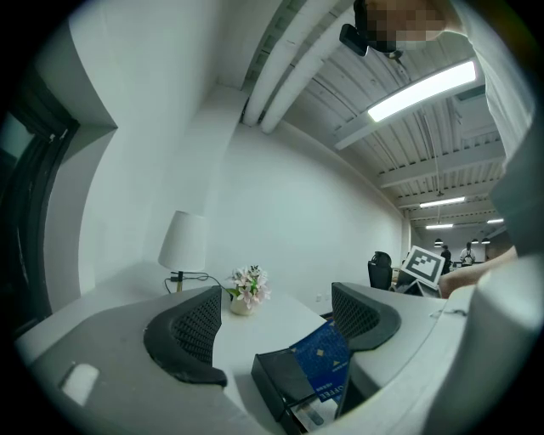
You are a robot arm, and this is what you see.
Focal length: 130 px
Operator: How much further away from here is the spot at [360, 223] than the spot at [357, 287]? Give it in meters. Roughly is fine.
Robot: 1.9 meters
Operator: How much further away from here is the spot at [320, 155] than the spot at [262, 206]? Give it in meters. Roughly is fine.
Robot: 0.4 meters
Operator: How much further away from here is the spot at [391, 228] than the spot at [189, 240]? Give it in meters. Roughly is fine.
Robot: 2.3 meters
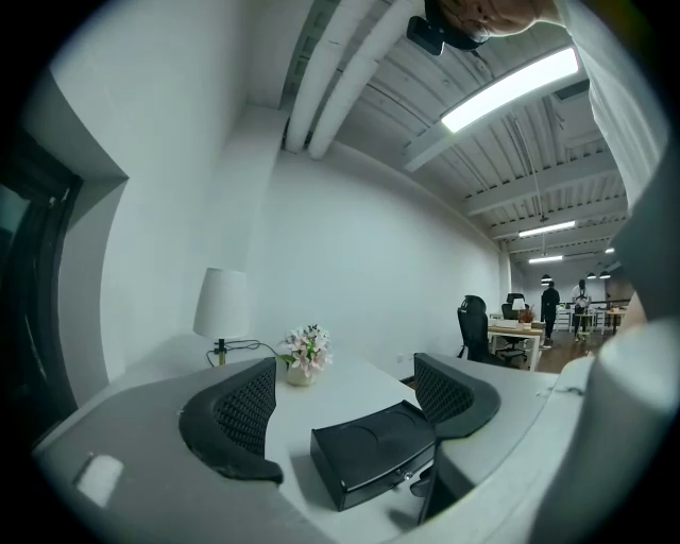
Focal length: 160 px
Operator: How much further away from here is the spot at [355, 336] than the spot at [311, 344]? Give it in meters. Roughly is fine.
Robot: 0.8 meters
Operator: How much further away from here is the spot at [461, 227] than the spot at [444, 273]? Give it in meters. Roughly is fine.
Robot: 0.3 meters
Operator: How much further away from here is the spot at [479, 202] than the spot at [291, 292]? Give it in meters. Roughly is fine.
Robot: 0.9 meters
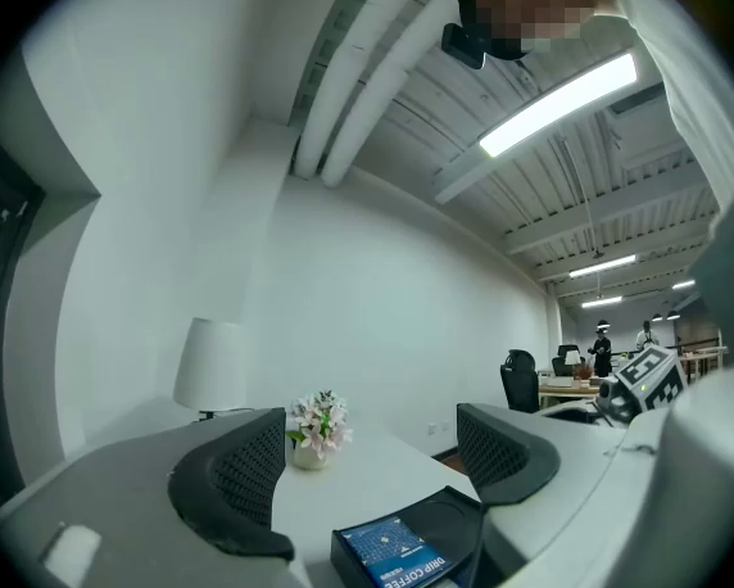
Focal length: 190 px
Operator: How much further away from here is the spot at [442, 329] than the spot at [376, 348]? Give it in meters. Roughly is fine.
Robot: 0.3 meters
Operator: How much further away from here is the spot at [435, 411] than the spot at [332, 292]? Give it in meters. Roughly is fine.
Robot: 0.2 meters
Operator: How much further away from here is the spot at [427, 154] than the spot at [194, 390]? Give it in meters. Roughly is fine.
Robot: 1.3 meters
